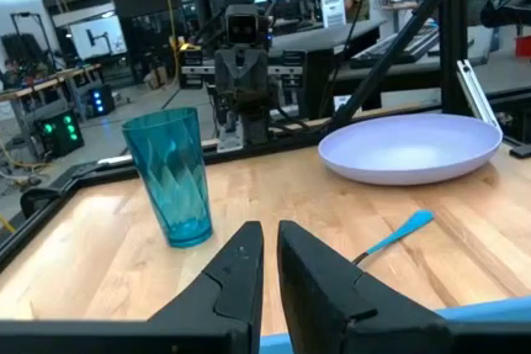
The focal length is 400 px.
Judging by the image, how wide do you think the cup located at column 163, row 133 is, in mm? Looks like 71mm.
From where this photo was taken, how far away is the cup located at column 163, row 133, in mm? The cup located at column 163, row 133 sits about 439mm away.
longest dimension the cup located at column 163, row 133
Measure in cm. About 16cm.
